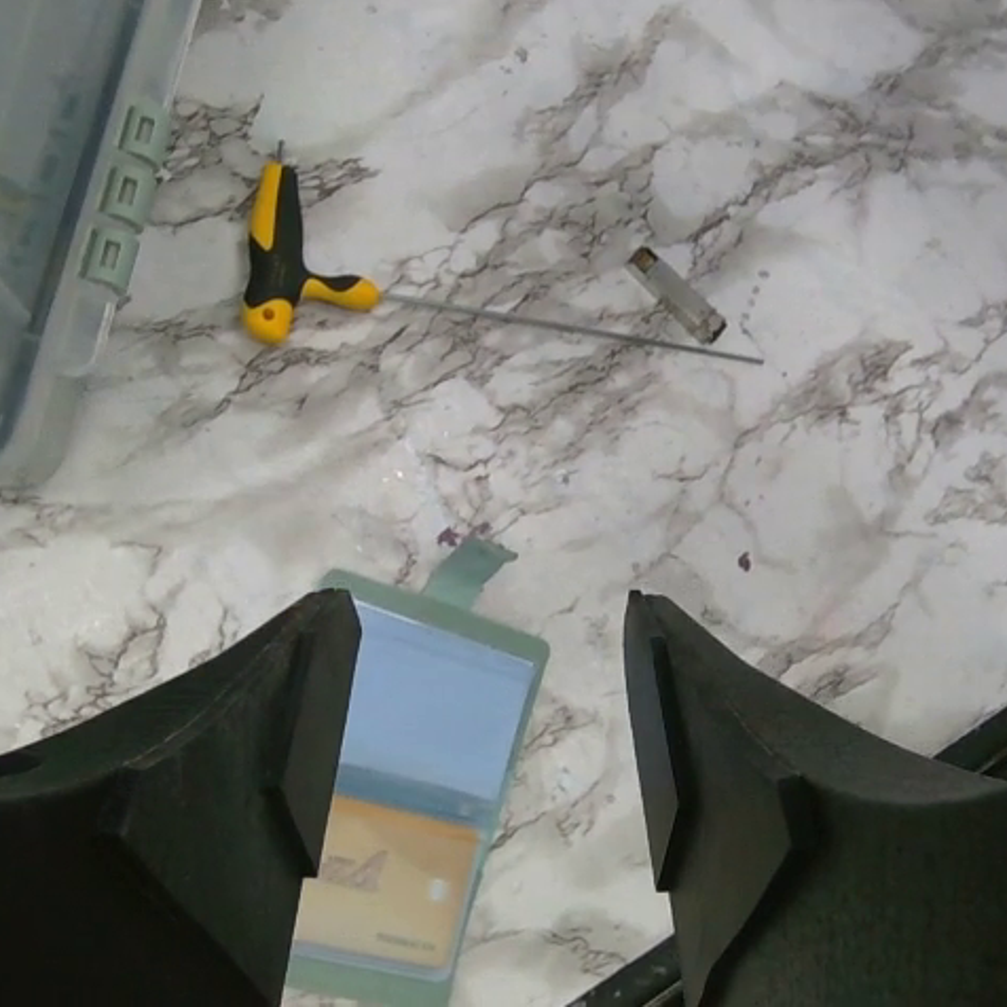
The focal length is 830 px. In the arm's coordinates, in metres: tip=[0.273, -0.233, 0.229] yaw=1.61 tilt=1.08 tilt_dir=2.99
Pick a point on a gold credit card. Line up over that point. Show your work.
Gold credit card: at (388, 891)
Where the gripper would land: (342, 639)
Gap right in the image ≈ 0.019 m
Gap up in the image ≈ -0.101 m
Image right, in the arm's axes = (cos(yaw), sin(yaw)) = (cos(1.61), sin(1.61)) = (-0.039, 0.999)
Image up, in the arm's axes = (-sin(yaw), cos(yaw)) = (-0.999, -0.039)
Move = gap right × image right + gap up × image up = 0.019 × (-0.039, 0.999) + (-0.101) × (-0.999, -0.039) = (0.100, 0.023) m
Goal = tip + move = (0.273, -0.233) + (0.100, 0.023) = (0.373, -0.210) m
Distance to move = √(0.100² + 0.023²) = 0.103 m
Lined up already (within 0.02 m)? 0.103 ≥ 0.02, so no
